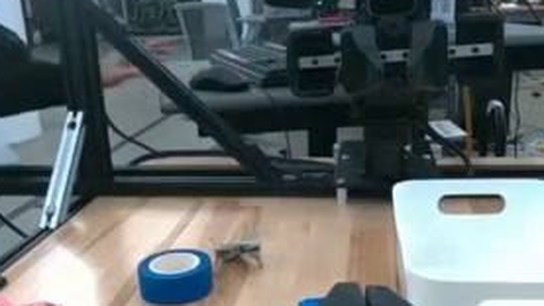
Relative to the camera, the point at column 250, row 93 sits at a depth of 1.09 meters.
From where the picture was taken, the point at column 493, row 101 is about 1.59 meters away.
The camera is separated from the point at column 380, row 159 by 0.75 meters.
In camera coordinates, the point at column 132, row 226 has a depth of 0.70 meters.
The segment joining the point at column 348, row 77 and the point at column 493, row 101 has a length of 1.13 meters.
